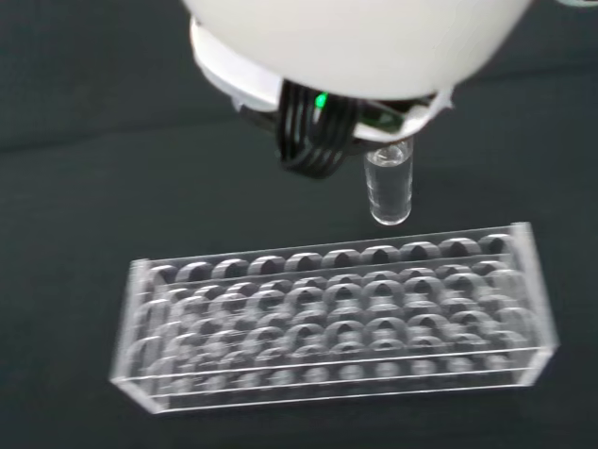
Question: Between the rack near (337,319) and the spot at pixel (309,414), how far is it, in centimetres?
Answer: 6.8 cm

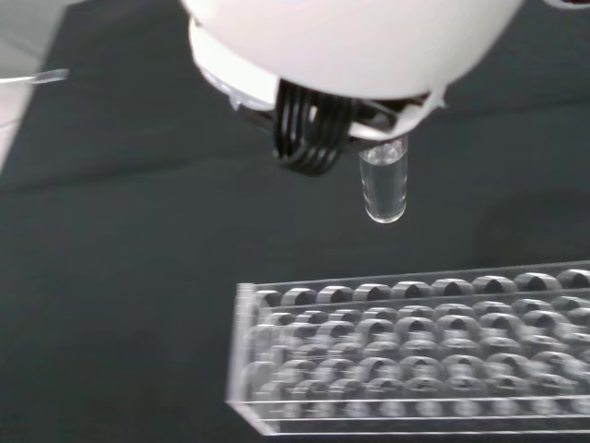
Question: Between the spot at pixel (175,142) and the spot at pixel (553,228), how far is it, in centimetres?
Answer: 36.3 cm

